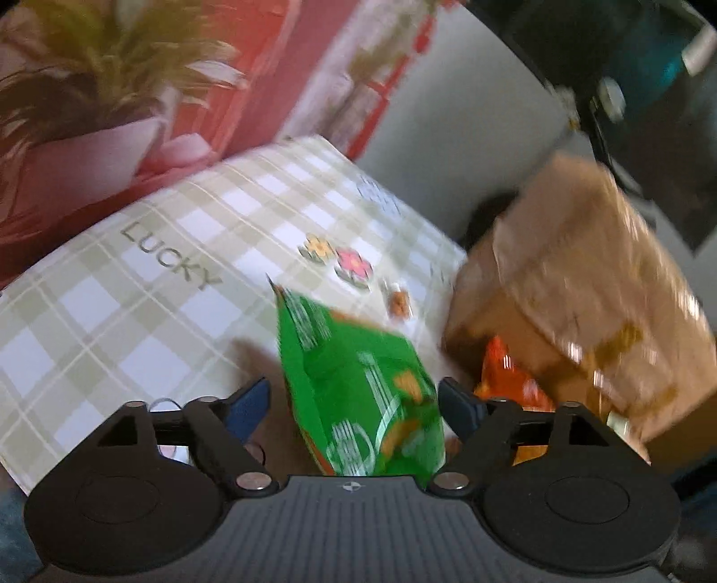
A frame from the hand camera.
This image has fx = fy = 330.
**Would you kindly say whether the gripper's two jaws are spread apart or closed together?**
The gripper's two jaws are spread apart.

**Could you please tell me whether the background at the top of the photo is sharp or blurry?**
The background at the top of the photo is blurry.

**Find the distance between the spot at x=241, y=207 and the camera.**
28.0 centimetres

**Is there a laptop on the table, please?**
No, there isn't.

**I want to know how far the spot at x=599, y=185 is from the camera.**
19.2 centimetres

